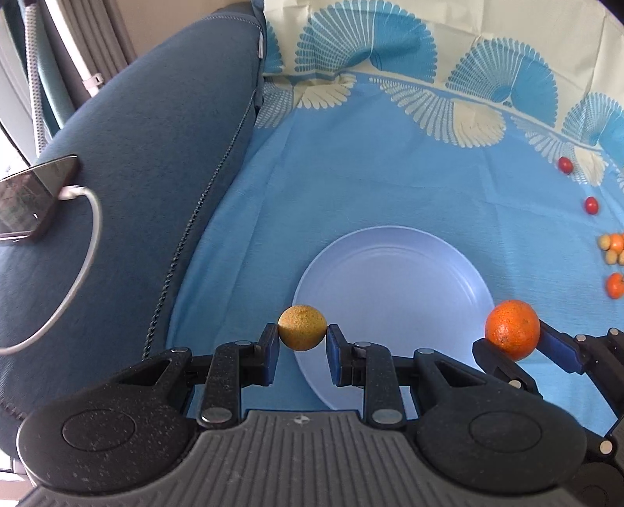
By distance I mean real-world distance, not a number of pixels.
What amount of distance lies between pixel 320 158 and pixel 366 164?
2.44 inches

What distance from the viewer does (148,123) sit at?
0.232 meters

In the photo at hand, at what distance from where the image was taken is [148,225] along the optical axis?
8.99 inches

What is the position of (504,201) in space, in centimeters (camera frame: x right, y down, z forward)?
(28.2, -8.4, 33.3)

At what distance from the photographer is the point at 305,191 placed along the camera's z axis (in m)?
0.350

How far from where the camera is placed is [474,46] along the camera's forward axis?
350 millimetres

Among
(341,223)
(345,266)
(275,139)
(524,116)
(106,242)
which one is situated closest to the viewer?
(106,242)

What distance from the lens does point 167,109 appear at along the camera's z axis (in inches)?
9.93

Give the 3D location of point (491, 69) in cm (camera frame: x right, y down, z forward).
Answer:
(35.8, -36.7, 37.5)

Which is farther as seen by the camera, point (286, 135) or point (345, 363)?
point (286, 135)

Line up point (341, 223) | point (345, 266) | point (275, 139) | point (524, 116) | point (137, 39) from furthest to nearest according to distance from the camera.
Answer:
point (137, 39), point (524, 116), point (275, 139), point (341, 223), point (345, 266)

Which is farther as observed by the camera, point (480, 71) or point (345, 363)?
point (480, 71)

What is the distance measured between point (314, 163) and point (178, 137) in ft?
0.590

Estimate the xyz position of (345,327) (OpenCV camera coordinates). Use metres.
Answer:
(0.038, 0.061, 0.260)

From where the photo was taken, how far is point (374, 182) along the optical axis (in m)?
0.353

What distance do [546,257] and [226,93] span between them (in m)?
0.486

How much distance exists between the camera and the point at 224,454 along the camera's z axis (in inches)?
1.84

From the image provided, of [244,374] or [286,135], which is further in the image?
[286,135]

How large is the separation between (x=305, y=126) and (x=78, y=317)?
0.378 metres

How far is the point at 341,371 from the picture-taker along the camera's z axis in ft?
0.323

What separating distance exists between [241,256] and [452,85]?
0.497 metres

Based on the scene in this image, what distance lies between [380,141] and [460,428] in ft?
1.312

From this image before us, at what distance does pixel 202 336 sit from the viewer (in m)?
0.268
